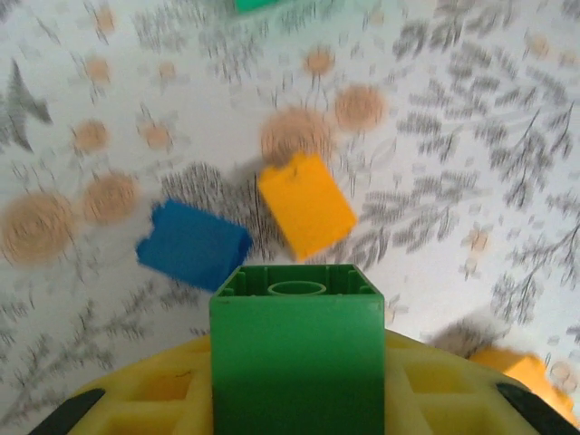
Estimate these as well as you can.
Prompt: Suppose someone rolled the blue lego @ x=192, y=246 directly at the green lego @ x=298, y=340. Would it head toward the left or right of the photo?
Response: Right.

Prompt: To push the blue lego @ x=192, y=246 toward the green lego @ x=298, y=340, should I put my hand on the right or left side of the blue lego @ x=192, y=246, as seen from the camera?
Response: Left.

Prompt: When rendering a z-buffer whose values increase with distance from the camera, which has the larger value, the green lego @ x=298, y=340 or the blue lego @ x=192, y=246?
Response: The blue lego.

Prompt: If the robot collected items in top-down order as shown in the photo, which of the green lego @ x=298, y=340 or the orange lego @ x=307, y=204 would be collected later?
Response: The green lego.

